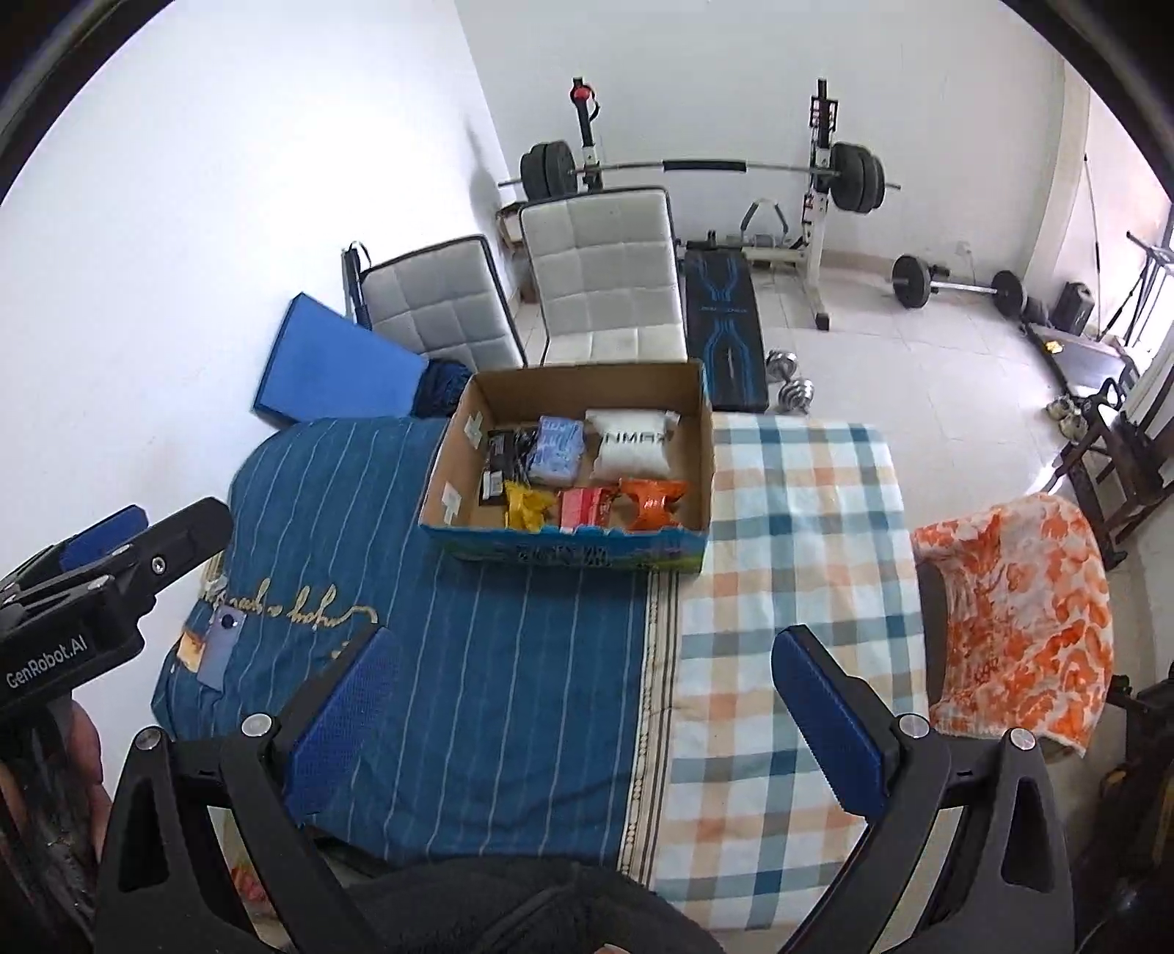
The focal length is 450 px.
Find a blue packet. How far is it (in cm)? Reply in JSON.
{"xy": [556, 446], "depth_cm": 59.0}
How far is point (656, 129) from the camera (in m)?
1.447
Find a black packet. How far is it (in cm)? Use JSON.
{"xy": [501, 456], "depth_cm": 61.8}
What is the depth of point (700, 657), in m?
0.459
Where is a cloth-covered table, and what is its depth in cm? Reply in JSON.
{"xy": [514, 661], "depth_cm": 49.5}
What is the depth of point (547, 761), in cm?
42.8
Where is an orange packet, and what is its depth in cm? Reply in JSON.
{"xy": [654, 503], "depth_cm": 50.5}
